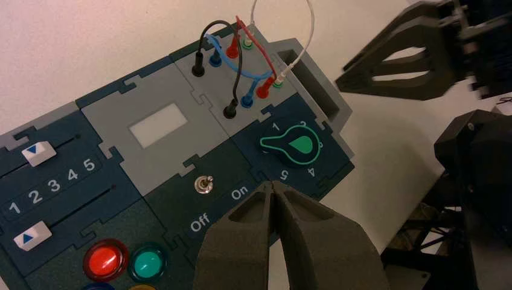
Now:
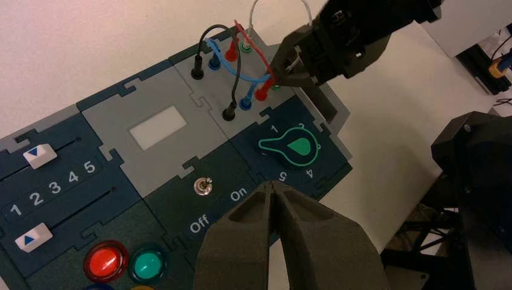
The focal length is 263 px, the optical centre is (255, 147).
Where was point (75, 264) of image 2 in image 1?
[74, 263]
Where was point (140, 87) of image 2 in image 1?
[141, 84]
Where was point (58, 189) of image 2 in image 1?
[57, 187]
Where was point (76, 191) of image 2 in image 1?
[76, 189]
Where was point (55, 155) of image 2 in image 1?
[54, 153]
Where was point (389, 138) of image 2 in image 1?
[391, 136]
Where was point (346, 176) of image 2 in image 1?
[348, 175]
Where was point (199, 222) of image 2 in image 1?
[200, 221]
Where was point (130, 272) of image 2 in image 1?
[129, 271]
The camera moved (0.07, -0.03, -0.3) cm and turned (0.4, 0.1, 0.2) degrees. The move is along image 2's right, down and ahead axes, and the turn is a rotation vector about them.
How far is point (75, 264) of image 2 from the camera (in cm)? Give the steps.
In image 1: (74, 263)
Lens distortion: small
Without the rotation = (74, 263) rotated by (-0.4, -0.1, -0.2) degrees = (73, 266)
Shift in x = 73 − 75 = -2 px, too small to triangulate
Depth ≈ 20.7 cm
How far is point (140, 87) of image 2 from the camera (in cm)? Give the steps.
In image 1: (141, 84)
Lens distortion: small
Without the rotation = (141, 84) rotated by (-0.4, -0.1, -0.2) degrees = (140, 86)
Shift in y = 86 − 87 = -1 px, too small to triangulate
Depth ≈ 25.9 cm
